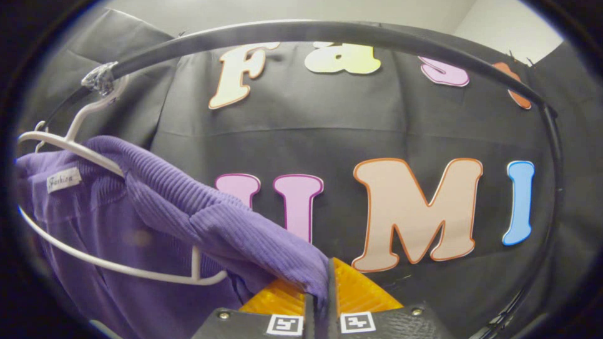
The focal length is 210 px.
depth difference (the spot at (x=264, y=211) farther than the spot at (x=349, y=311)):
15.9 inches
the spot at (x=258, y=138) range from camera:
19.7 inches
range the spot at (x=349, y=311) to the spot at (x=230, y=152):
20.3 inches
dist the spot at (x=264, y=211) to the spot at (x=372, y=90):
18.5 inches
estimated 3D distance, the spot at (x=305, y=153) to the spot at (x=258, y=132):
5.7 inches
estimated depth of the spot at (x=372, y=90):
19.2 inches
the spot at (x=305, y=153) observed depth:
18.2 inches
